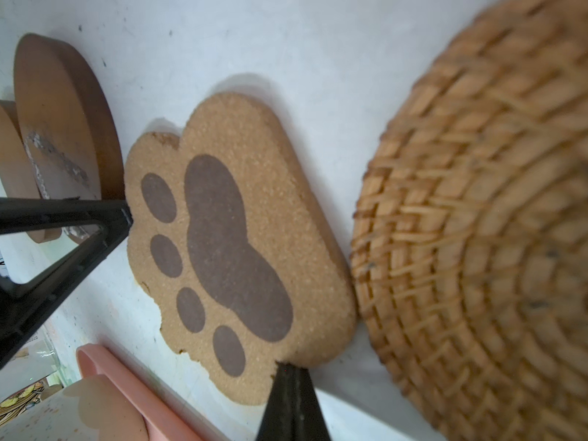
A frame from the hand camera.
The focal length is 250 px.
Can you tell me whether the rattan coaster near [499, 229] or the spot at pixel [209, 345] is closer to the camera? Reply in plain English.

Between the rattan coaster near [499, 229] and the spot at pixel [209, 345], the one that comes first in depth is the rattan coaster near [499, 229].

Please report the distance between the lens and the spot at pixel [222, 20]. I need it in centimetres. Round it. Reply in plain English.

The estimated depth of the spot at pixel [222, 20] from the camera is 8 cm.

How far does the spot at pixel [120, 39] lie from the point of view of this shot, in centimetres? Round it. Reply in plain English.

Measured from the camera, the spot at pixel [120, 39] is 11 cm away.

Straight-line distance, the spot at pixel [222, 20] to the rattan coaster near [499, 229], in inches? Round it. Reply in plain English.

Taking depth into account, the spot at pixel [222, 20] and the rattan coaster near [499, 229] are 3 in apart.

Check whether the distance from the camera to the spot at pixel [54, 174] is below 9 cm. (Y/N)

N

